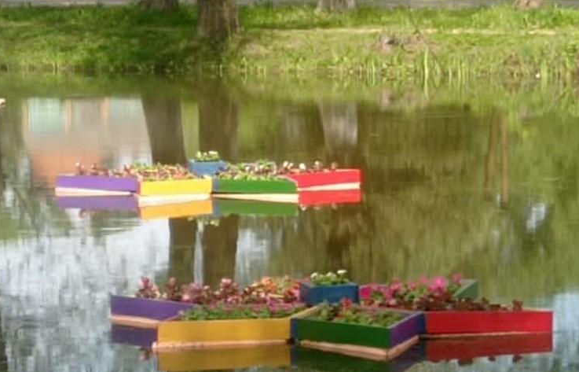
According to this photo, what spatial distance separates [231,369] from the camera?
9.98m

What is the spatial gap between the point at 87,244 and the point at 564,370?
191 inches

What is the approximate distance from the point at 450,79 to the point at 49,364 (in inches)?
689

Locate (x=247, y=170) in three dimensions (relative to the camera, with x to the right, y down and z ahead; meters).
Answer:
(-0.37, -0.14, 16.12)

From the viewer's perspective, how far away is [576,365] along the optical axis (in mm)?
10104

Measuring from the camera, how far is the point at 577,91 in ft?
82.8

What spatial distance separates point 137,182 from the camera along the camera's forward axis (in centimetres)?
1585

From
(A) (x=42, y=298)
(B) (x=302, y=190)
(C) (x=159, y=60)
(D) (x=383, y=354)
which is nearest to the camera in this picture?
(D) (x=383, y=354)

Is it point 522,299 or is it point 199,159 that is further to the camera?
point 199,159

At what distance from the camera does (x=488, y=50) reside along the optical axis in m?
27.6

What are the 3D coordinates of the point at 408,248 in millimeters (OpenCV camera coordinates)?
(872, 459, 13373)

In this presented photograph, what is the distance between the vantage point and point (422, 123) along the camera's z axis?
2131 centimetres

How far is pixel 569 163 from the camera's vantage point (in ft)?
58.8

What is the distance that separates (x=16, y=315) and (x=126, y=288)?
0.97 meters

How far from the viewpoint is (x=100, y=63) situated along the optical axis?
29346mm

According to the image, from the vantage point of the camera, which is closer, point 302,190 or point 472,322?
point 472,322

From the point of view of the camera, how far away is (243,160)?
717 inches

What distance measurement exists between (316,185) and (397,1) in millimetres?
26468

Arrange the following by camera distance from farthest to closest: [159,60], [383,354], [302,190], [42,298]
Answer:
[159,60] > [302,190] > [42,298] > [383,354]

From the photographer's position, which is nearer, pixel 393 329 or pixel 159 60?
pixel 393 329

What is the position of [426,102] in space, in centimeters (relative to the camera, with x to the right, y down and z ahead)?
(178, -109, 2384)

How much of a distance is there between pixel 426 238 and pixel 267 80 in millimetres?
13884

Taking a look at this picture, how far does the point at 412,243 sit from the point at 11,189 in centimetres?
451
